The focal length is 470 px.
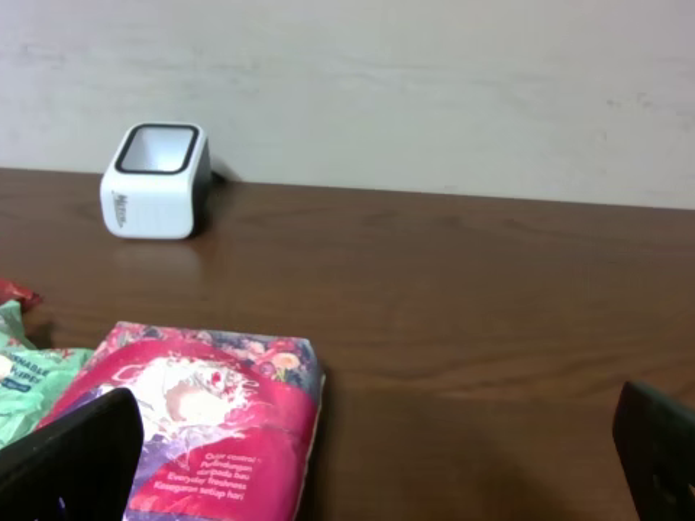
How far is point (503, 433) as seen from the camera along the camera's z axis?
11.35 inches

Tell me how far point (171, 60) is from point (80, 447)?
55.4cm

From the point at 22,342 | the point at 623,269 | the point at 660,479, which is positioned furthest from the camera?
the point at 623,269

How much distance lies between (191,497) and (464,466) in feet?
0.50

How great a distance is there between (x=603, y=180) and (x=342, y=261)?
372 millimetres

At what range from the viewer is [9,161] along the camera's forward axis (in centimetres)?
61.3

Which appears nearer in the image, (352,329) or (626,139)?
(352,329)

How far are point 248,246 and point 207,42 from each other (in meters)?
0.24

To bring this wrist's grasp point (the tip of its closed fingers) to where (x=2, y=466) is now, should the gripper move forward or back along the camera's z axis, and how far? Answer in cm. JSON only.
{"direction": "back", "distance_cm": 2.9}

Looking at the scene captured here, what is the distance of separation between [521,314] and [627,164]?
0.32 m

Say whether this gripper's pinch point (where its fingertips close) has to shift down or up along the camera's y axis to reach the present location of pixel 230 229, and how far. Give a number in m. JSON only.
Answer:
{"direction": "up", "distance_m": 0.068}

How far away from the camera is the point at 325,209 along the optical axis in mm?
555

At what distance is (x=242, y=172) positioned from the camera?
1.988 ft

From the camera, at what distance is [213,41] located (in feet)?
1.73

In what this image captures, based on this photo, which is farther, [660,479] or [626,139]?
[626,139]

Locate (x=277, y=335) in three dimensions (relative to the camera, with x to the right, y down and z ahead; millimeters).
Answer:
(-53, 57, 364)

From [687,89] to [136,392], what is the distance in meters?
0.64

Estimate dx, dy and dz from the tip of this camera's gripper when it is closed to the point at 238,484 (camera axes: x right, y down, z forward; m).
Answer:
(-0.049, 0.057, 0.099)

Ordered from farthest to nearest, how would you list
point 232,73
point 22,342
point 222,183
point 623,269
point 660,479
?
point 222,183, point 232,73, point 623,269, point 22,342, point 660,479

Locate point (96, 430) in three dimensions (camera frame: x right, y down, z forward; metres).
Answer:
(-0.042, 0.029, 0.081)

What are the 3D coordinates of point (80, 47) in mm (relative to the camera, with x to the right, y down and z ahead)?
(-299, -240, 538)

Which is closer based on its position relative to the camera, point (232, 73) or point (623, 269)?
point (623, 269)

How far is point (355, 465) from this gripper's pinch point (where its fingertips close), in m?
0.19

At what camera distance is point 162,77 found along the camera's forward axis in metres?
0.55

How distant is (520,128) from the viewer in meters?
0.56

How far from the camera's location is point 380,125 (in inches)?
22.25

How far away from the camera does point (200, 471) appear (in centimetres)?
19.8
